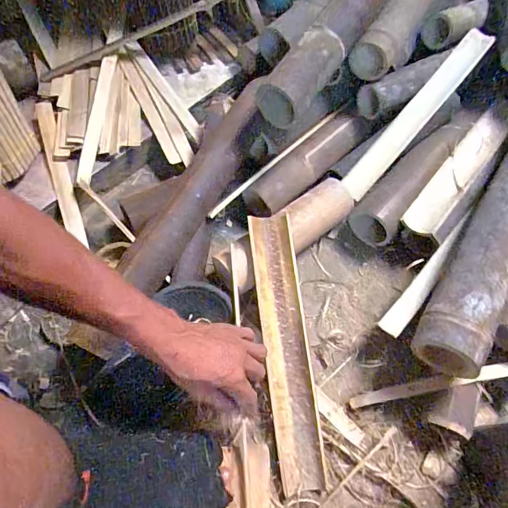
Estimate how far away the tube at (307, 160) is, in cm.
68.1
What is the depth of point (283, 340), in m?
0.547
